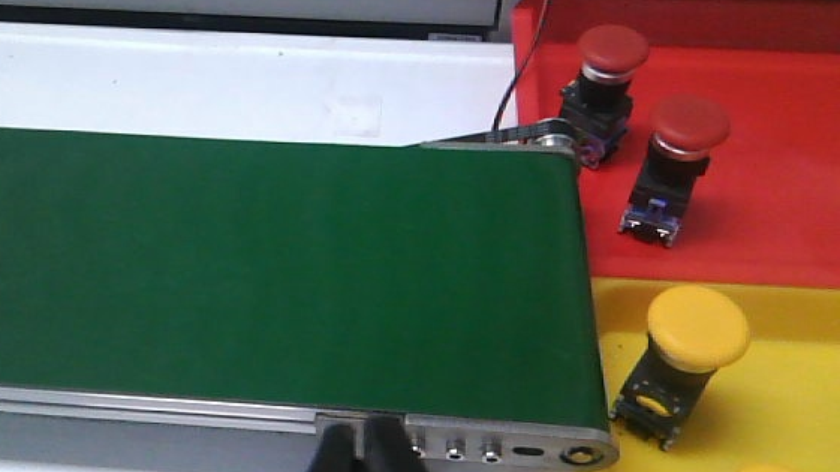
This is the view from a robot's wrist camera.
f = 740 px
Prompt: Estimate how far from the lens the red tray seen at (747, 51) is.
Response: 51.7 centimetres.

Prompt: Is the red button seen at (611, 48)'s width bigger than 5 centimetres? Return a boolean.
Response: False

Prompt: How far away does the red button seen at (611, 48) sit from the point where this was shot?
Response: 39.9 centimetres.

